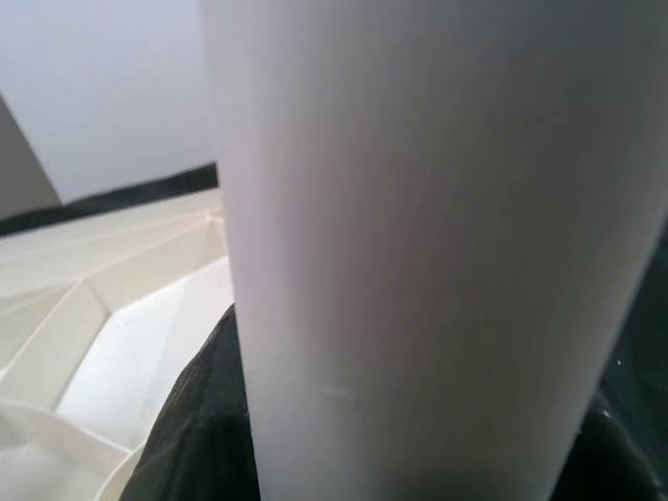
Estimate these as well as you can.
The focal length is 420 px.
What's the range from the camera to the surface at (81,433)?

~18.0 centimetres

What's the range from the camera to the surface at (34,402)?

~21.1 centimetres

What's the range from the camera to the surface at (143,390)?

~19.8 centimetres

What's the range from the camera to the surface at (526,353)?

~4.9 centimetres

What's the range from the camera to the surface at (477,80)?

~3.8 centimetres

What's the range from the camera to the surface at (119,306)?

~27.8 centimetres

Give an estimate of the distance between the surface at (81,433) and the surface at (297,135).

~19.6 centimetres

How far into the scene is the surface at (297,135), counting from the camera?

~4.2 centimetres

